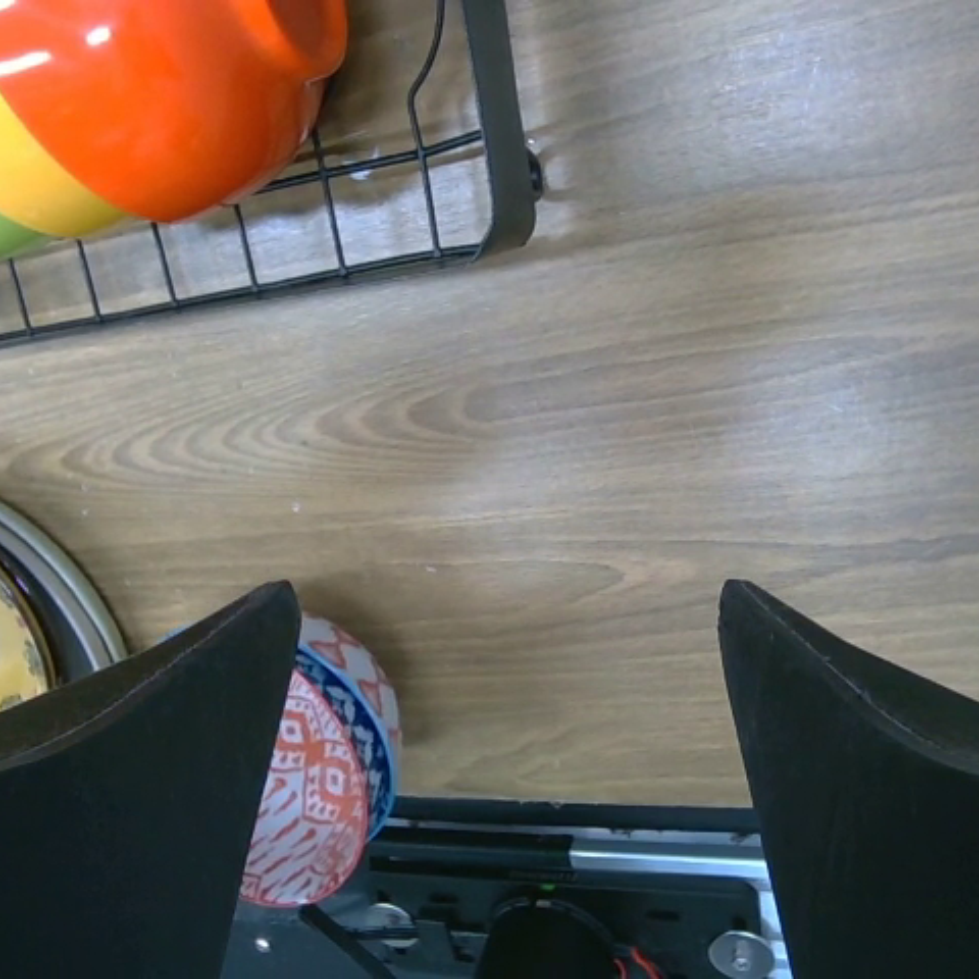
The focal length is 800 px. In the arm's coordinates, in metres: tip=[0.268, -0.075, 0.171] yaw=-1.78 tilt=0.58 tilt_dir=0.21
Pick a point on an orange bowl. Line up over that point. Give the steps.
Orange bowl: at (172, 102)
Going straight down, the gripper lands at: (631, 402)
Error right in the image ~ -0.101 m
Error up in the image ~ 0.094 m
Image right, in the arm's axes = (cos(yaw), sin(yaw)) = (cos(-1.78), sin(-1.78)) = (-0.208, -0.978)
Image up, in the arm's axes = (-sin(yaw), cos(yaw)) = (0.978, -0.208)
Move = error right * image right + error up * image up = -0.101 * (-0.208, -0.978) + 0.094 * (0.978, -0.208) = (0.113, 0.079) m
New position = tip + move = (0.268, -0.075) + (0.113, 0.079) = (0.381, 0.004) m
Length of the move = sqrt(0.113**2 + 0.079**2) = 0.138 m
Already lined up (within 0.02 m)? 0.138 >= 0.02, so no
